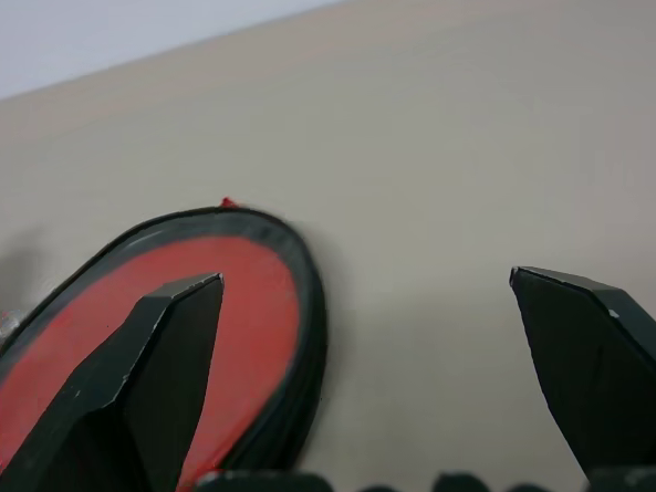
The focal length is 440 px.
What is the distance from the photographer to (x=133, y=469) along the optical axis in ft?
0.20

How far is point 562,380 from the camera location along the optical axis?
0.272 ft

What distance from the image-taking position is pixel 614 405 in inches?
2.74

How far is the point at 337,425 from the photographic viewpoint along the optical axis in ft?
0.52

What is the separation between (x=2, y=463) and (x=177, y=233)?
13.2 cm

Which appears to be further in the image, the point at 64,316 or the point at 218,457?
the point at 64,316

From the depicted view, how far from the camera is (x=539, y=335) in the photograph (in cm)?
9.2

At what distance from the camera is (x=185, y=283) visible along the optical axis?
0.284 ft

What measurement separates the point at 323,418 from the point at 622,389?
0.371 feet

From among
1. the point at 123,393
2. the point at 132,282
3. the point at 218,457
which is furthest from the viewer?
the point at 132,282

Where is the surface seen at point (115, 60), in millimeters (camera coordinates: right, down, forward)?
(-290, -254, 577)

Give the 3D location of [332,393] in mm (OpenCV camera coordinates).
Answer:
(2, 57, 169)

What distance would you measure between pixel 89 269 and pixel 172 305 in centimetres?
22.1

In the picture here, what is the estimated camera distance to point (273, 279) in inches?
8.06

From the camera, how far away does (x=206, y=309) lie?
90mm

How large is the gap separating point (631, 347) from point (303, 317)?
0.420 ft

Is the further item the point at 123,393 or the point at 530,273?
the point at 530,273

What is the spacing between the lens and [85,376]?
6.1cm

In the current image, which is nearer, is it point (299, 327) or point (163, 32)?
point (299, 327)

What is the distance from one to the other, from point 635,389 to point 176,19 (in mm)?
618

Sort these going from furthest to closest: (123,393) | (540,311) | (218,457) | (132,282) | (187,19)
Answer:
1. (187,19)
2. (132,282)
3. (218,457)
4. (540,311)
5. (123,393)

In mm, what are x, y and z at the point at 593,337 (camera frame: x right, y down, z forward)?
(45, 15, 74)
